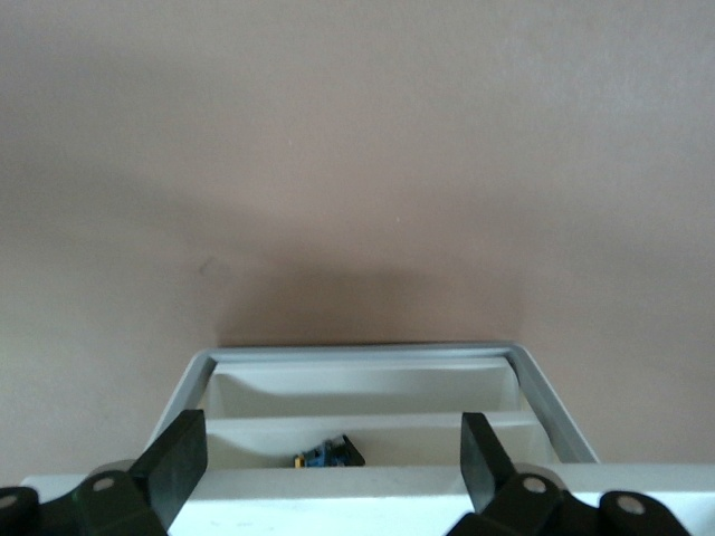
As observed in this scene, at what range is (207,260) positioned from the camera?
346mm

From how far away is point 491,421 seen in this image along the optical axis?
0.993 ft

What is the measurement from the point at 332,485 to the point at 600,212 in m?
0.283

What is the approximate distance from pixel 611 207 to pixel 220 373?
1.105 feet

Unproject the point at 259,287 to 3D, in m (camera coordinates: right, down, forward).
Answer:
(-0.083, 0.012, 0.357)

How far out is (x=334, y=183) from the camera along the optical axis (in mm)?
320

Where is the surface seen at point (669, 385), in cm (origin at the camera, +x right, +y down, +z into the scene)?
(29.0, 10.6, 40.3)

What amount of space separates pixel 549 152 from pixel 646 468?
214 millimetres

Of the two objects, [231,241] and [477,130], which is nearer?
[477,130]

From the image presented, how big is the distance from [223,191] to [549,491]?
288mm

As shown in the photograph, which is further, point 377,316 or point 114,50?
point 377,316

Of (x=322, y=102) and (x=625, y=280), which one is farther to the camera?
(x=625, y=280)

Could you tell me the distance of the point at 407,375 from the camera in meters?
0.367

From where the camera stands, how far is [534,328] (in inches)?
14.80

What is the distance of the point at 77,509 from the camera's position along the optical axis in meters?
0.096

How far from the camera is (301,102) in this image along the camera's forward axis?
295mm

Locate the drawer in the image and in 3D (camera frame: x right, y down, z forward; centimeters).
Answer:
[370, 392], at (0.8, 10.3, 37.4)

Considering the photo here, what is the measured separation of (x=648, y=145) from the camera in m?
0.308
